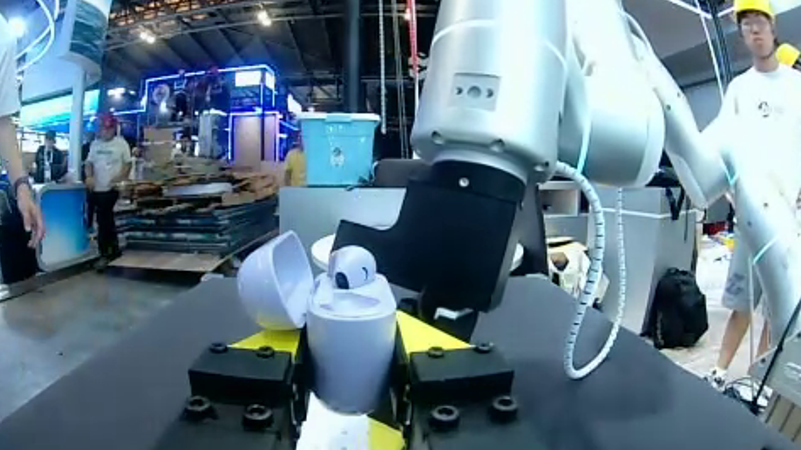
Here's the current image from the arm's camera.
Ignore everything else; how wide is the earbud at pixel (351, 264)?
1.3 centimetres
